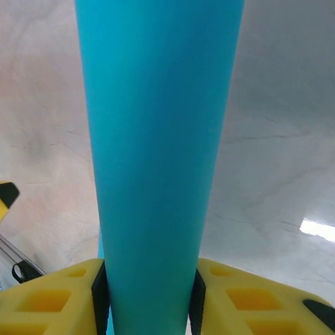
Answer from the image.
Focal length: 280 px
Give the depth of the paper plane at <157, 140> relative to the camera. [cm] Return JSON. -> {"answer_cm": 5.2}
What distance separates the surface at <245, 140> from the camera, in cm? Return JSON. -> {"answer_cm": 15.6}
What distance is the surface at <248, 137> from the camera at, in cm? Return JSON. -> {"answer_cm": 15.4}
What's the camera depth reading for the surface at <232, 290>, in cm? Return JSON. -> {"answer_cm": 7.0}
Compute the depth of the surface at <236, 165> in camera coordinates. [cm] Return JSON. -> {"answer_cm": 16.4}
